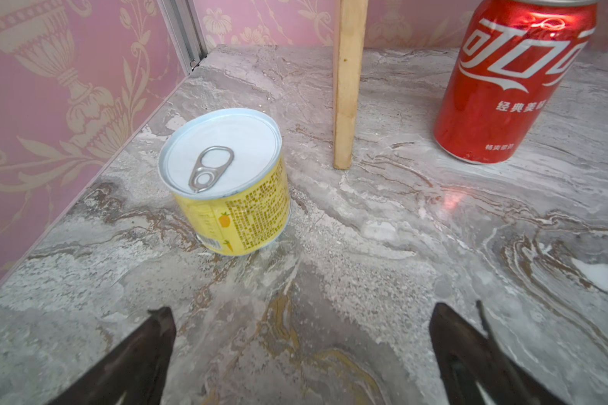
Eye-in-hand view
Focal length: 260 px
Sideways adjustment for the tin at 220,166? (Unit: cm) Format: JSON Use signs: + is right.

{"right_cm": -4.9}

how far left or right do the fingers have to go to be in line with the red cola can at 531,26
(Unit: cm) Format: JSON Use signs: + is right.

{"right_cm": 13.1}

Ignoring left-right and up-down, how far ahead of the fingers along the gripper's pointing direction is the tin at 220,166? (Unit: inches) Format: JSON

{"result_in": 2.9}

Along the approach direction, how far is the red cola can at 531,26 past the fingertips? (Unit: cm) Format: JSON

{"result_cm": 10.5}

